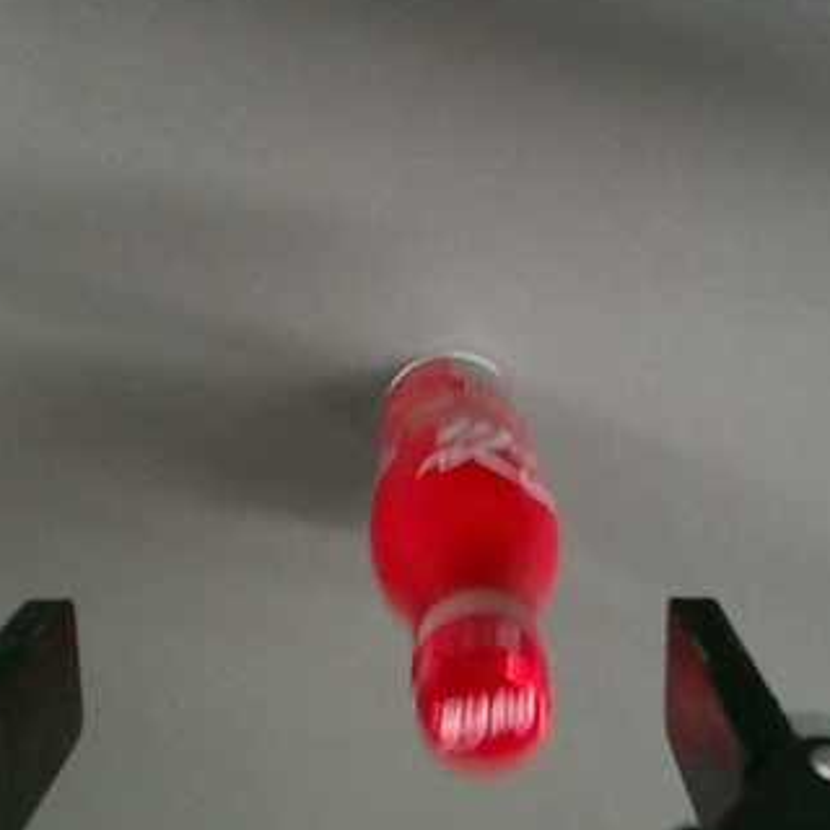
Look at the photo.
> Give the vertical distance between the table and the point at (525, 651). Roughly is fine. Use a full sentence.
The point at (525, 651) is 17 centimeters above the table.
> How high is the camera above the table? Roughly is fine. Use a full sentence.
The lens's height over the table is 35 centimeters.
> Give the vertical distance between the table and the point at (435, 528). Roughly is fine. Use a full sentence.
Measured up from the table, the point at (435, 528) is at 13 centimeters.
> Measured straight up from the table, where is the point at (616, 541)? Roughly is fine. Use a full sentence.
Measured up from the table, the point at (616, 541) is at 0 centimeters.
